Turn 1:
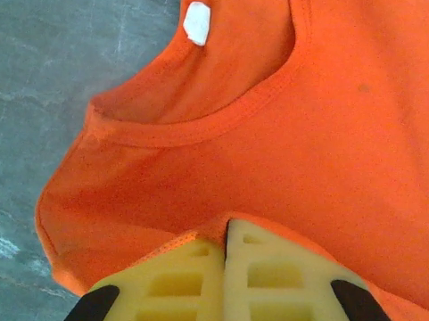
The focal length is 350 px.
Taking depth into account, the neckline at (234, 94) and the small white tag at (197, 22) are 5.1 centimeters apart.
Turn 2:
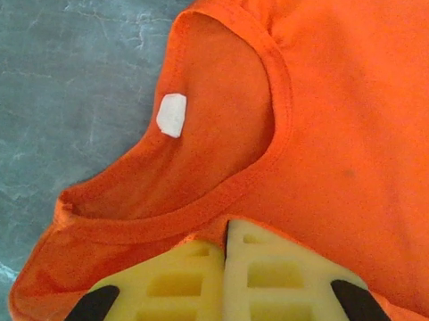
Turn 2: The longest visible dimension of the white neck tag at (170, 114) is 2.5 centimeters.
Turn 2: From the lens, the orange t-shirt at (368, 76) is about 24.0 centimeters away.
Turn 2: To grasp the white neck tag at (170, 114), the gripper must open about 1.6 centimeters.
